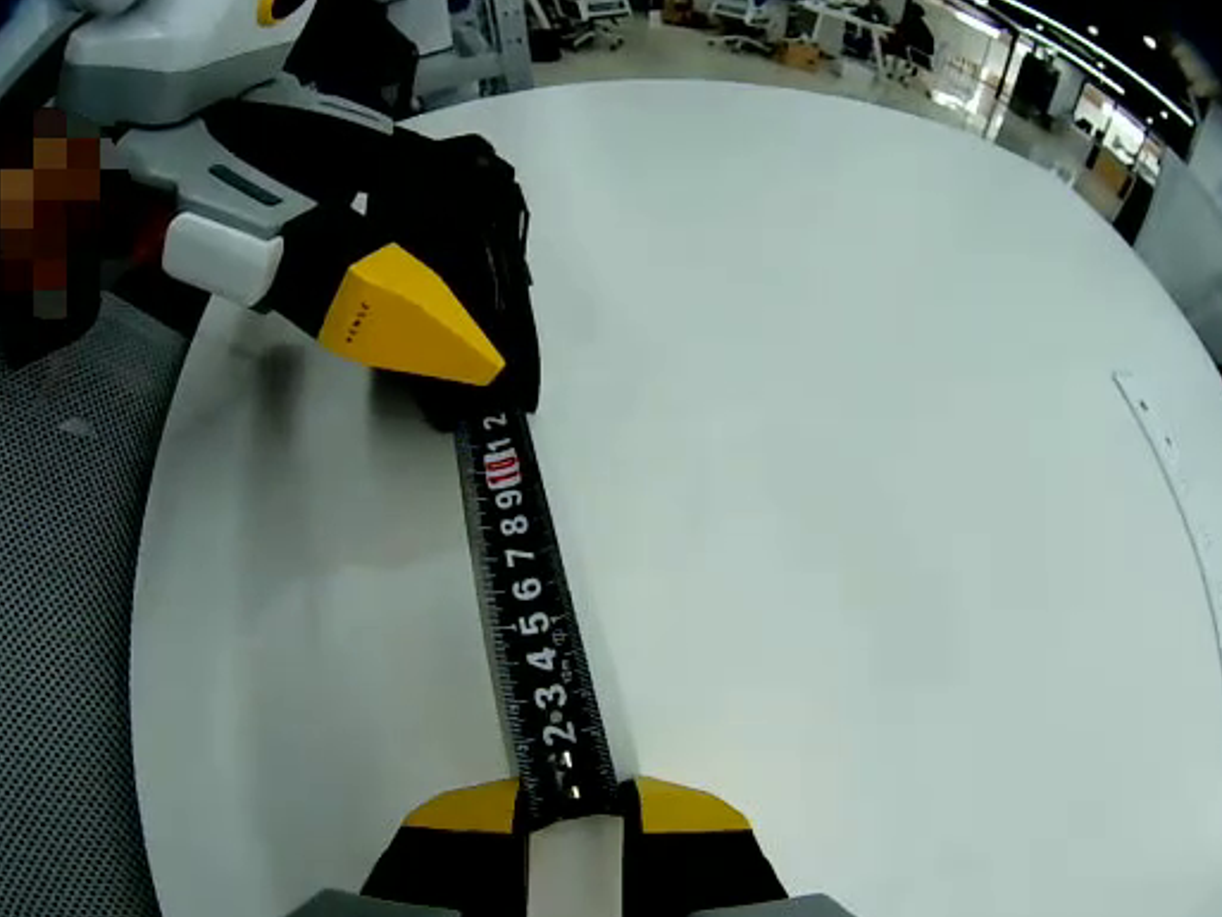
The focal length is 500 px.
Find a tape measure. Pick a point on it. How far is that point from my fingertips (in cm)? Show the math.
Where the fingertips would meet: pixel (593, 760), depth ≈ 12.5 cm
Tape measure: pixel (549, 699), depth ≈ 11.9 cm
Forward = object depth − fingertip depth = 11.9 − 12.5 = -0.6 cm
Right of the fingertips ≈ -1.1 cm
Down from the fingertips ≈ -2.1 cm
Straight-line distance = √(forward² + right² + down²) = √((-0.6)² + (-1.1)² + (-2.1)²) = 2.4 cm
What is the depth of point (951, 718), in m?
0.125
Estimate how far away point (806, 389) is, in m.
0.176
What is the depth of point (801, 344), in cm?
18.5
